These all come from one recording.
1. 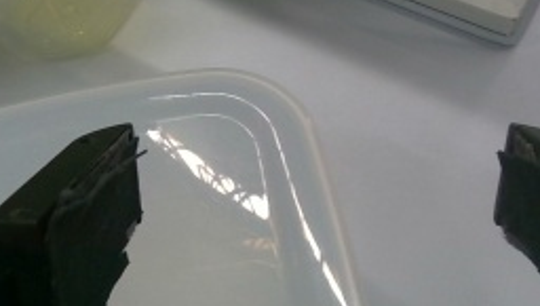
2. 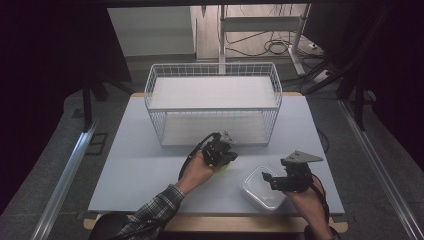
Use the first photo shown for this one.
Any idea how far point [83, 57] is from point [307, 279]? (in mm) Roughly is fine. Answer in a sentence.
Point [83, 57] and point [307, 279] sit about 151mm from each other.
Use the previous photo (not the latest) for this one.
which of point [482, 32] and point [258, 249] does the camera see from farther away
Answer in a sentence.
Between point [482, 32] and point [258, 249], the object deeper in the scene is point [482, 32].
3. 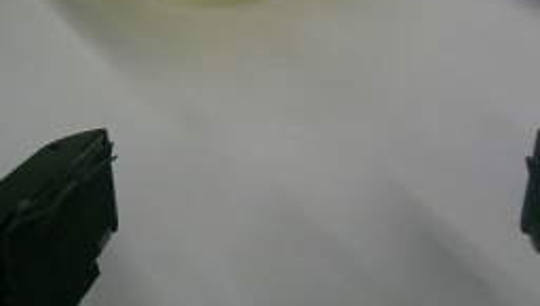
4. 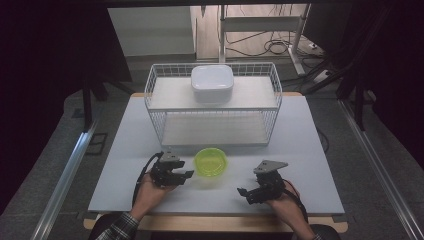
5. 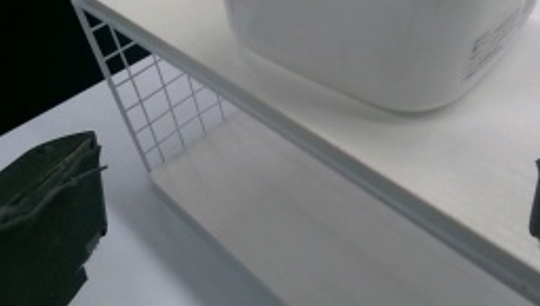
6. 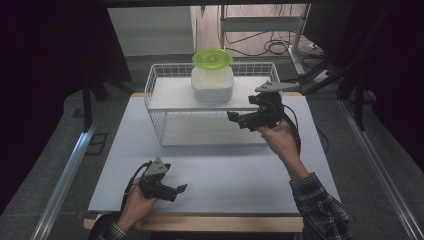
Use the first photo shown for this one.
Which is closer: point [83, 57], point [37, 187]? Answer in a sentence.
Comparing how far point [83, 57] and point [37, 187] are from the camera, the nearer is point [37, 187].
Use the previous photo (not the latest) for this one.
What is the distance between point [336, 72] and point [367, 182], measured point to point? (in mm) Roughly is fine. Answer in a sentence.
The real-world distance between point [336, 72] and point [367, 182] is approximately 44mm.
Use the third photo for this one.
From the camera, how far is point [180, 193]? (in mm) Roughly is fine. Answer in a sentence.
The range from the camera to point [180, 193] is 141mm.
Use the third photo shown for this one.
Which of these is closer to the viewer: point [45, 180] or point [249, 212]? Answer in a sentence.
The nearer to the camera, of point [45, 180] and point [249, 212], is point [45, 180].
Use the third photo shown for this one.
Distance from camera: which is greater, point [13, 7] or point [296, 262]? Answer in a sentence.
In terms of distance to the camera, between point [13, 7] and point [296, 262] the larger belongs to point [13, 7].
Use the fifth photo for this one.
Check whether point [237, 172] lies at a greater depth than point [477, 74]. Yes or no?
yes
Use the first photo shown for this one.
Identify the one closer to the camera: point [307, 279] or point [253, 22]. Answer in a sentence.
Depth-wise, of point [307, 279] and point [253, 22], the nearer is point [307, 279].
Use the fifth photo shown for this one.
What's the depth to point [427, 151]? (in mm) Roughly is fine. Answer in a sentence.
In camera coordinates, point [427, 151] has a depth of 158mm.
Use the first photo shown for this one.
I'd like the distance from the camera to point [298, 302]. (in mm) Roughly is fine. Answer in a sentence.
The camera is separated from point [298, 302] by 159mm.
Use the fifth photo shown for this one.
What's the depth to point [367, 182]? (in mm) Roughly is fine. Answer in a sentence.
The camera sees point [367, 182] at a depth of 163mm.
